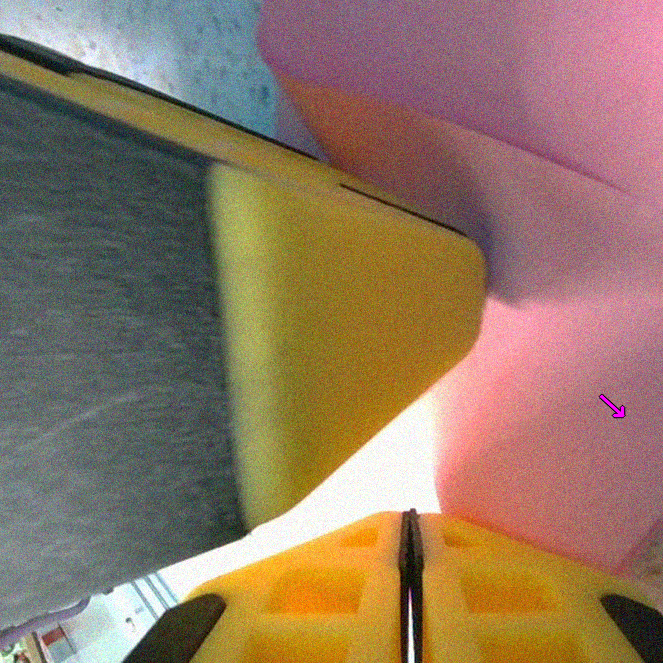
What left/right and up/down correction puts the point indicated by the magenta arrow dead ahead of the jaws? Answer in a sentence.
To point right at the point indicated by the magenta arrow, I need to shift 2.9 centimetres right and 3.0 centimetres up.
